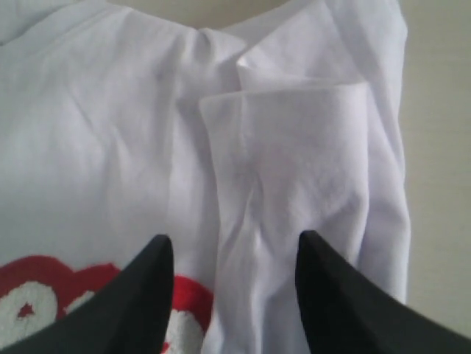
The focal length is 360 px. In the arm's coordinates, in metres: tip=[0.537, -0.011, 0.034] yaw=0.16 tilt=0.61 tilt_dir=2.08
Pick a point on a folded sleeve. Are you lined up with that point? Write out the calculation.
Folded sleeve: at (295, 147)
Going straight down, the gripper lands at: (246, 255)
Gap right in the picture ≈ 0.020 m
Gap up in the picture ≈ 0.043 m
Picture right, in the arm's axes = (cos(yaw), sin(yaw)) = (cos(0.16), sin(0.16)) = (0.987, 0.159)
Picture up, in the arm's axes = (-sin(yaw), cos(yaw)) = (-0.159, 0.987)
Move = gap right × picture right + gap up × picture up = 0.020 × (0.987, 0.159) + 0.043 × (-0.159, 0.987) = (0.013, 0.046) m
New position = tip + move = (0.537, -0.011) + (0.013, 0.046) = (0.550, 0.035) m
Distance to move = √(0.013² + 0.046²) = 0.048 m
Lined up (within 0.02 m)? 0.048 ≥ 0.02, so no
